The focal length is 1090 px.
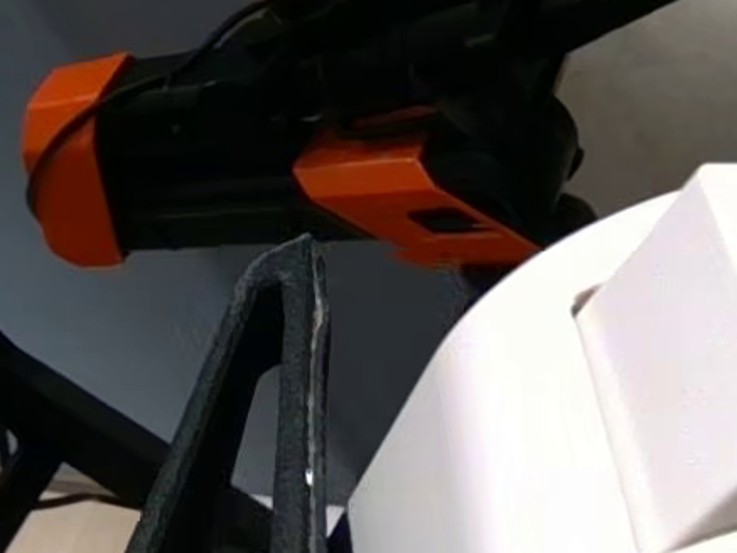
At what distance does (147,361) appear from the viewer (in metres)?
1.252

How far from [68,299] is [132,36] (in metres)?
0.382

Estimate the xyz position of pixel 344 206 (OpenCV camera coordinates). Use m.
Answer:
(-0.013, -0.038, 0.595)

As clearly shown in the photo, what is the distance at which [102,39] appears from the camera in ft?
2.946

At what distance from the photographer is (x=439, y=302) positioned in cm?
131.4

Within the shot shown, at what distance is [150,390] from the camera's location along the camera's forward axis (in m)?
1.304

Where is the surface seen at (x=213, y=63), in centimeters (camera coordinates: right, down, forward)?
(-8.5, -11.7, 60.2)

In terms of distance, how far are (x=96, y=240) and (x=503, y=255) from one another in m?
0.278

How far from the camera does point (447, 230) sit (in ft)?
1.901

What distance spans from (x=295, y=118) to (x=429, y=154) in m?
0.084

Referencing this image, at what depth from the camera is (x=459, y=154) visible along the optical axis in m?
0.548

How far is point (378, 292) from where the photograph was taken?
4.113ft

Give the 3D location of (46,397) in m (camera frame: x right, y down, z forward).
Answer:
(-0.093, 0.034, 0.312)

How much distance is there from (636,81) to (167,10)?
3.733ft

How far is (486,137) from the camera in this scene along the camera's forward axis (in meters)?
0.519

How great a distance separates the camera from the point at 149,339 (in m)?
1.231
